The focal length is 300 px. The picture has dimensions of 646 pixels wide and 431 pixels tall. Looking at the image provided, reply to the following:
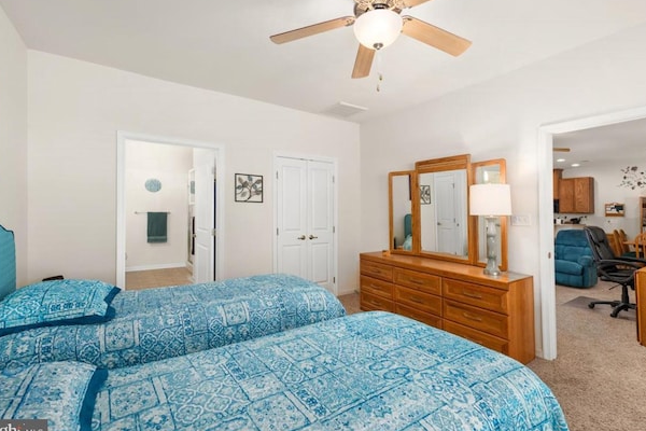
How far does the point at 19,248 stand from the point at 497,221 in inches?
169

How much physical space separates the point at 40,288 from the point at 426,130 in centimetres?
388

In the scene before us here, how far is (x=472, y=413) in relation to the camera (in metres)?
0.99

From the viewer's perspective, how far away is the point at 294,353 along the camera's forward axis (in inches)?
53.6

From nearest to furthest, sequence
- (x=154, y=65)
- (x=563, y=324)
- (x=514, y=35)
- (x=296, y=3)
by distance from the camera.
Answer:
(x=296, y=3) < (x=514, y=35) < (x=154, y=65) < (x=563, y=324)

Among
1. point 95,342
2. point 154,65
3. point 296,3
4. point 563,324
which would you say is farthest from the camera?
point 563,324

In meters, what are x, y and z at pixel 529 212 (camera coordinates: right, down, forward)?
(1.94, -0.03, 2.89)

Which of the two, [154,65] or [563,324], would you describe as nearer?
[154,65]

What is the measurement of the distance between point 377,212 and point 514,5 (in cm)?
289

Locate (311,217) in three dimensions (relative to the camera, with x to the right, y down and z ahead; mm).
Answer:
(-168, 22, 4357)

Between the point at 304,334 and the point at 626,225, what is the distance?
8784 millimetres

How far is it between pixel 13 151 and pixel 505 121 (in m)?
4.30

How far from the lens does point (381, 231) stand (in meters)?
4.46

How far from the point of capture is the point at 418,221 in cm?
380

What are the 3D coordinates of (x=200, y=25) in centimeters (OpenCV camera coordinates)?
(-92, -142, 223)

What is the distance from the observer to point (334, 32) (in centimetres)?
234

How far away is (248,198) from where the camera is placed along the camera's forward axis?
12.5 ft

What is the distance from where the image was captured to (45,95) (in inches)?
105

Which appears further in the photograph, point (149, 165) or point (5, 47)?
point (149, 165)

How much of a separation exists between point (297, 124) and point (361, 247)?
2.13 m

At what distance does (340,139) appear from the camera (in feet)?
15.2

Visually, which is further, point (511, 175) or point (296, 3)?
point (511, 175)

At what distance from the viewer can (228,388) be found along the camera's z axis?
1.09 m
